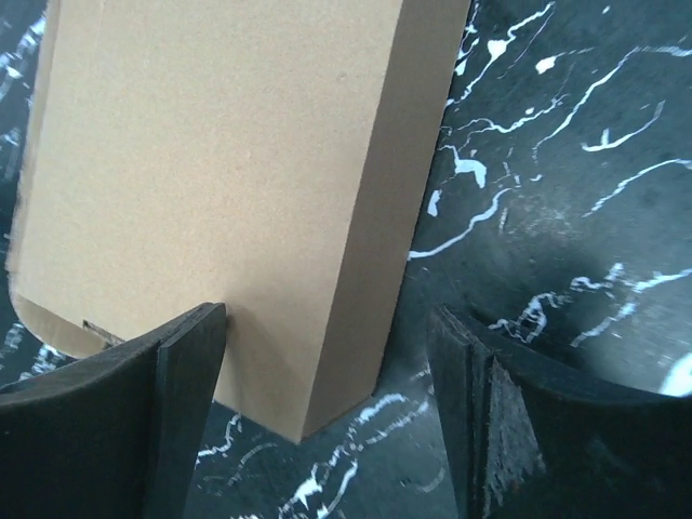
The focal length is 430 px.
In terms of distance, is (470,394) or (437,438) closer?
(470,394)

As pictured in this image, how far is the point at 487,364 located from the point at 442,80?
12.5cm

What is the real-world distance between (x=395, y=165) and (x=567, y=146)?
0.07 meters

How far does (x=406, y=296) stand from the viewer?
0.618 feet

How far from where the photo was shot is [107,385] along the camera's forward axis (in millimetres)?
81

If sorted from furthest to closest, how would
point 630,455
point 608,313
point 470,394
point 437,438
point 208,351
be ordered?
1. point 437,438
2. point 608,313
3. point 208,351
4. point 470,394
5. point 630,455

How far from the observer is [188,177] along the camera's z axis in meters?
0.16

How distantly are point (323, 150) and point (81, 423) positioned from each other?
0.322 feet

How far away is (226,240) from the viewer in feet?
0.51

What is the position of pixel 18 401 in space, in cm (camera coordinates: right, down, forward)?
(-4.8, 2.0, 6.2)

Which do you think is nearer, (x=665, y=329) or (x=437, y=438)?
(x=665, y=329)

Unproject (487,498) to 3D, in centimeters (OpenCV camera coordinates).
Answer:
(3.1, 5.1, 9.2)

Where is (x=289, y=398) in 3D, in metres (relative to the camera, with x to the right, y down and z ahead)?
(-0.019, 0.045, 0.143)

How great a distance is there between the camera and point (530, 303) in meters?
0.17

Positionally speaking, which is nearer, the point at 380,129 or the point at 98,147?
the point at 380,129

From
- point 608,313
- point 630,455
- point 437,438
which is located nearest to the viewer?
point 630,455

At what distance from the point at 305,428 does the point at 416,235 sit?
93mm

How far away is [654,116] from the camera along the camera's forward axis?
0.490 feet

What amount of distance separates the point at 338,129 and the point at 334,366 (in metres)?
0.08

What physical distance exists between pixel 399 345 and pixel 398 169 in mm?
79

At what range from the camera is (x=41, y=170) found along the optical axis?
0.672 ft

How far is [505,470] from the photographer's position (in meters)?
0.08

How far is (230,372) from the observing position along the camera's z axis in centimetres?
15.3
